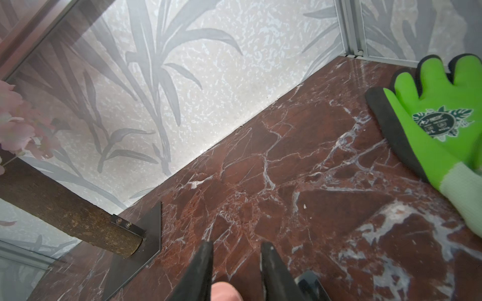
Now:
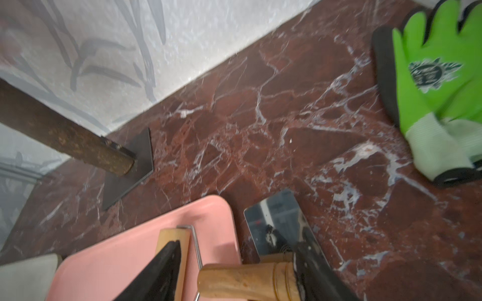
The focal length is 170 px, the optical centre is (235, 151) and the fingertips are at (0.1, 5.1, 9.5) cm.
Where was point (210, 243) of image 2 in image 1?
out of view
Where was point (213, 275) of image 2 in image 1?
out of view
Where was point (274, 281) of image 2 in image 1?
out of view
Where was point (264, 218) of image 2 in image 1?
out of view
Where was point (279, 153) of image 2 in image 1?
[294, 222]
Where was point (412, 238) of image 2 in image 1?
out of view
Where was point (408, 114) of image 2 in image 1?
[433, 166]
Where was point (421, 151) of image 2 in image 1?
[470, 209]
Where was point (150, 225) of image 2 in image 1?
out of view
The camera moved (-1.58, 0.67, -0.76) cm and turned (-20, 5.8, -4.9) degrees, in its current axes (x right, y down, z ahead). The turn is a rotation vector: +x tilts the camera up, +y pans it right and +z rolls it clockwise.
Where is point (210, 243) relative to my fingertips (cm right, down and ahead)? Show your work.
In image 1: out of view, so can't triangulate
Estimated depth ≈ 22.5 cm
Right of the camera ≈ -3.3 cm
Down from the camera ≈ 11.3 cm
From the fingertips = (right, down, depth) - fingertips = (-3.3, 11.3, 22.5) - (0.1, 5.1, 9.5) = (-3.4, 6.2, 13.0) cm
Between the fingers? no
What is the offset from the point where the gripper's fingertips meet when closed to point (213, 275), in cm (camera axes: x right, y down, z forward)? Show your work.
In image 1: out of view, so can't triangulate
Estimated depth ≈ 17.0 cm
Right of the camera ≈ -2.2 cm
Down from the camera ≈ 11.6 cm
From the fingertips = (right, down, depth) - fingertips = (-2.2, 11.6, 17.0) - (0.1, 5.1, 9.5) = (-2.3, 6.5, 7.5) cm
Between the fingers? no
